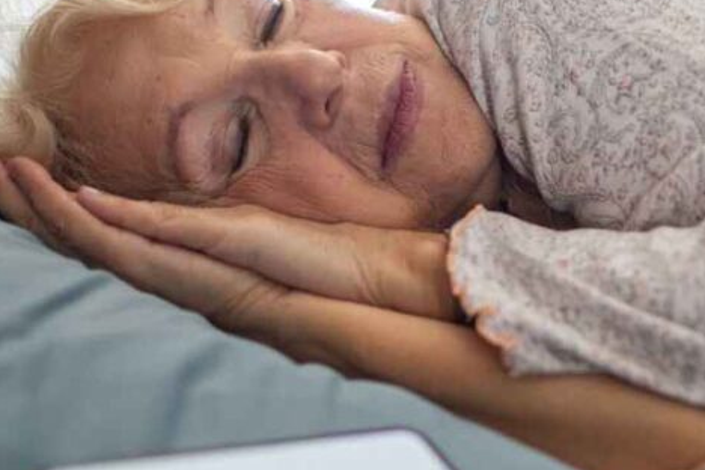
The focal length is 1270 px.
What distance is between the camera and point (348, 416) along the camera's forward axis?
0.74 m

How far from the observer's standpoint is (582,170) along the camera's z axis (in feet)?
3.12

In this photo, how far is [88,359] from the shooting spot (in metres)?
0.76

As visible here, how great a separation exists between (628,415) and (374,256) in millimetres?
254

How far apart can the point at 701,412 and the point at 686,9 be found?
1.06 ft

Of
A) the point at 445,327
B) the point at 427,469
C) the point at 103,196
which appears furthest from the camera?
the point at 103,196

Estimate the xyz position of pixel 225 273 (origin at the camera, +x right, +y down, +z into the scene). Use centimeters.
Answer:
(-9, 3, 97)

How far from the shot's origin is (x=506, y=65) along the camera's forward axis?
1032mm

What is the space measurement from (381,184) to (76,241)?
26 cm

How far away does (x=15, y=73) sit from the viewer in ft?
3.94

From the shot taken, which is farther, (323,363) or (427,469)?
(323,363)

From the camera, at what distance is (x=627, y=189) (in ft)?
3.01

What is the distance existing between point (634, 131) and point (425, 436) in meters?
0.31

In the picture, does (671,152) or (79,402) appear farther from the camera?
(671,152)

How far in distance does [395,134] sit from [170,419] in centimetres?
43

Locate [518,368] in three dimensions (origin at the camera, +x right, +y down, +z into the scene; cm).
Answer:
(11, 9, 81)

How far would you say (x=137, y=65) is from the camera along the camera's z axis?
1.10 metres

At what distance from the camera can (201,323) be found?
869 millimetres

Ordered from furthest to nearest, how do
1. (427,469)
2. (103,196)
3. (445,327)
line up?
1. (103,196)
2. (445,327)
3. (427,469)

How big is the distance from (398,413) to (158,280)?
299mm

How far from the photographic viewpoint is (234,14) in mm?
1132

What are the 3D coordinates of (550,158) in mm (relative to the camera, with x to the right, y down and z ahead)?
(154, -59, 981)

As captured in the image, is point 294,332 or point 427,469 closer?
point 427,469
